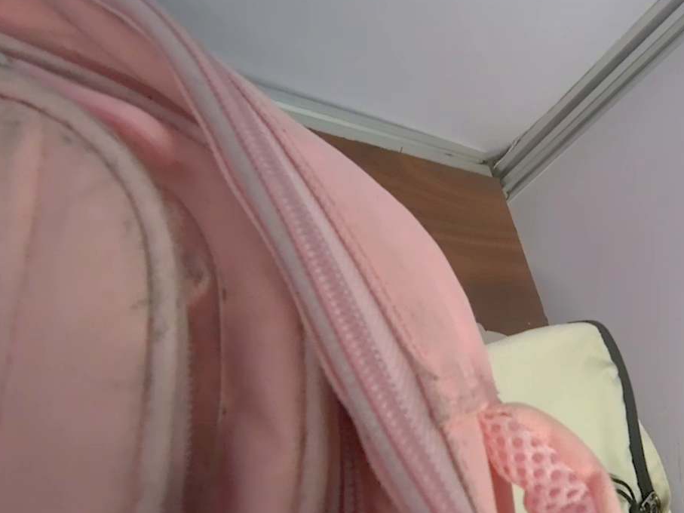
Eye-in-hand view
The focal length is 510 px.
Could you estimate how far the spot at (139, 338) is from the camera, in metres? Approx. 0.114 metres
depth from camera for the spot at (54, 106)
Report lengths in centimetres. Approx. 14.9 centimetres
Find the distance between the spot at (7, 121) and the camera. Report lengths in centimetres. Approx. 14.5 centimetres
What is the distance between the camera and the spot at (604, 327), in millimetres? Approx. 472 millimetres
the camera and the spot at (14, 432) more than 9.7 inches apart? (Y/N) N
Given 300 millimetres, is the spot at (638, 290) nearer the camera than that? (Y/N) N
